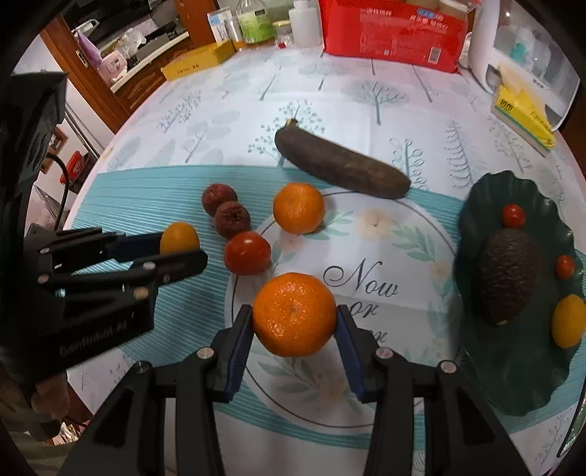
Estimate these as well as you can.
I'd like to know the width of the red tomato located at (247, 253). I need it in cm. A rough figure will do.
Answer: 3 centimeters.
